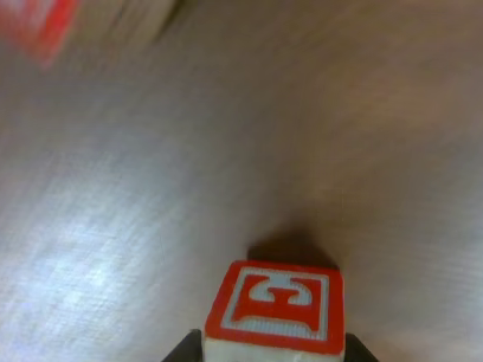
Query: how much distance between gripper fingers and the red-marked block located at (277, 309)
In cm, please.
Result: About 1.3 cm from the red-marked block located at (277, 309).
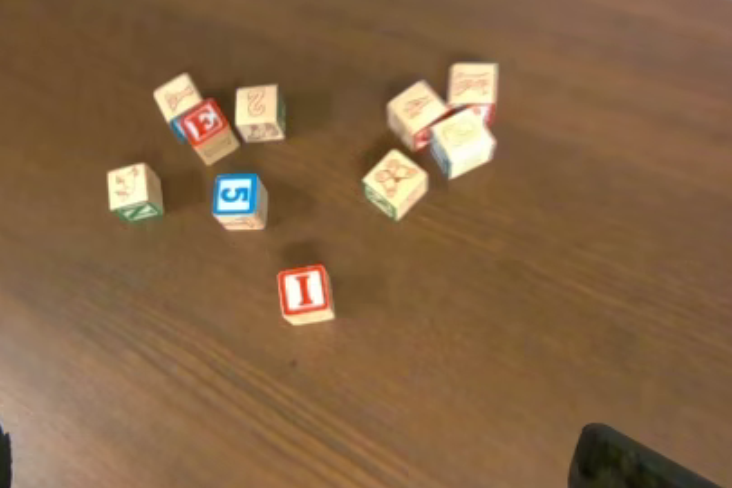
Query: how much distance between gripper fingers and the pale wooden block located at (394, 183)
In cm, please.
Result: About 30.2 cm from the pale wooden block located at (394, 183).
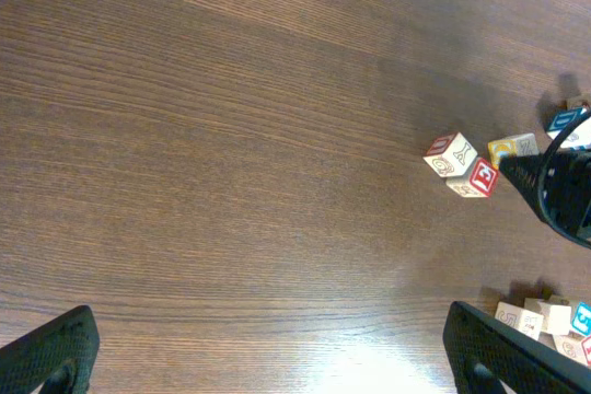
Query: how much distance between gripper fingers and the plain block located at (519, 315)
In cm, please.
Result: About 38.0 cm from the plain block located at (519, 315).
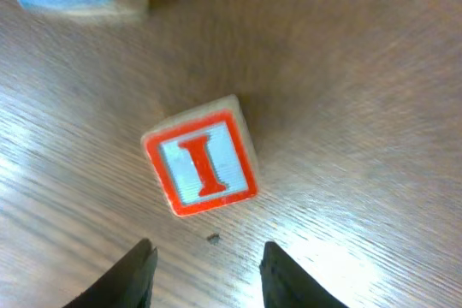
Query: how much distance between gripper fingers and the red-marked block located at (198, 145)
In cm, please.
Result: About 3.9 cm from the red-marked block located at (198, 145).
